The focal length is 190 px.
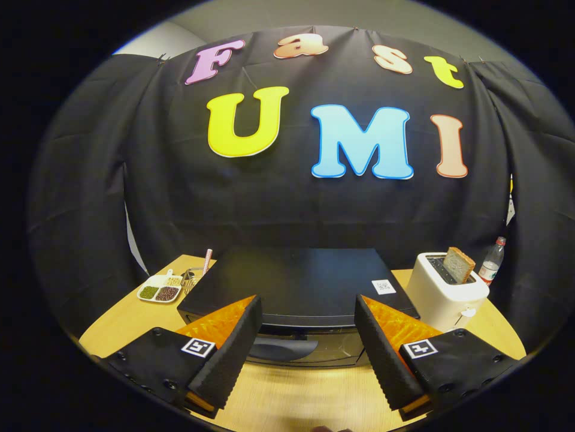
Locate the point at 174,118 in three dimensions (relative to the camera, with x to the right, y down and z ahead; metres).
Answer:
(-0.520, -0.484, 0.627)

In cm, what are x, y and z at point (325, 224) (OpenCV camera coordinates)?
(12.8, 3.1, 64.5)

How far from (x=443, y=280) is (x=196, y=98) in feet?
3.456

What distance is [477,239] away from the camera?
0.540 m

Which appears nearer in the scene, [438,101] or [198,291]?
[198,291]

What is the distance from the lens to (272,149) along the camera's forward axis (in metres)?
0.611

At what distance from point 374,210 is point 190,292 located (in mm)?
595

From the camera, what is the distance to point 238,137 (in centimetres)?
61.4

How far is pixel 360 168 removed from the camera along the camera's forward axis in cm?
58.0

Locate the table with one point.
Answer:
(297, 396)

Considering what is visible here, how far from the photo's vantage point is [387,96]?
0.487m

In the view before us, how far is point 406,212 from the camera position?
0.590 m

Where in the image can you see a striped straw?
(207, 261)

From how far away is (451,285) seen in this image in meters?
0.231

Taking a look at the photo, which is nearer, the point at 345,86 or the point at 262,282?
the point at 262,282

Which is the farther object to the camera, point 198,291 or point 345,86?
point 345,86

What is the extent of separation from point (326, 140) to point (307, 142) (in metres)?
0.061

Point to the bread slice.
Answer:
(459, 264)

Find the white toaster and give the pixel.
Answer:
(445, 291)

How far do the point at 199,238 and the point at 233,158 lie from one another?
38.6 centimetres

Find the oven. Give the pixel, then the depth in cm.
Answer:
(294, 282), 27.5 cm

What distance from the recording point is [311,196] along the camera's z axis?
0.631 m
